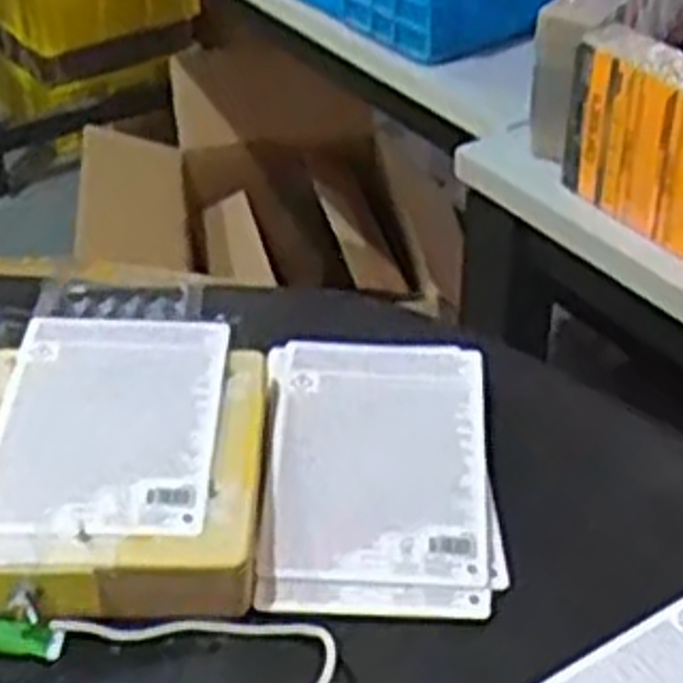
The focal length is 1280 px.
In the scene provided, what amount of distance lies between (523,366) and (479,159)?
0.963 ft

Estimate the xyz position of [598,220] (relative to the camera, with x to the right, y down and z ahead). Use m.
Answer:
(0.182, -0.085, 0.905)

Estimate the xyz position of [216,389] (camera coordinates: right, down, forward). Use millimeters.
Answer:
(-67, 26, 693)

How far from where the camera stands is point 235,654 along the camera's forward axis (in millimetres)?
609

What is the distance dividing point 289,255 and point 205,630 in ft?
4.077

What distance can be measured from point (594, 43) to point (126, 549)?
0.479 meters

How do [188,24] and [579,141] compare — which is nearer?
[579,141]

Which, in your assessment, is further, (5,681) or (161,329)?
(161,329)

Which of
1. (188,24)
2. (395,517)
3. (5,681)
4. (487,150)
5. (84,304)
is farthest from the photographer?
(188,24)

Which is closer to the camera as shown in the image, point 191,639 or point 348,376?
point 191,639

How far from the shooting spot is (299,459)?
692 mm

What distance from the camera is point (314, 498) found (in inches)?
26.56

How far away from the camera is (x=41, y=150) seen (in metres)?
2.448

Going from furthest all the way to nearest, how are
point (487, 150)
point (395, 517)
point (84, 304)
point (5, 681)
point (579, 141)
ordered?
point (487, 150)
point (579, 141)
point (84, 304)
point (395, 517)
point (5, 681)

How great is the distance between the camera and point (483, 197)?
39.50 inches

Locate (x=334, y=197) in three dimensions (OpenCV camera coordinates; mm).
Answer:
(-9, -180, 1602)

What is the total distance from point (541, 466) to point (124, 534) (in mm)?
223

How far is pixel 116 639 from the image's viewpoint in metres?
0.614

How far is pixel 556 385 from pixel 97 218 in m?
0.865

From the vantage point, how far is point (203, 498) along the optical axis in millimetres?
632

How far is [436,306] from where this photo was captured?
4.697 ft

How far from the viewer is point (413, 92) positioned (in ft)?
3.717

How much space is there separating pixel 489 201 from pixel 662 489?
376 mm
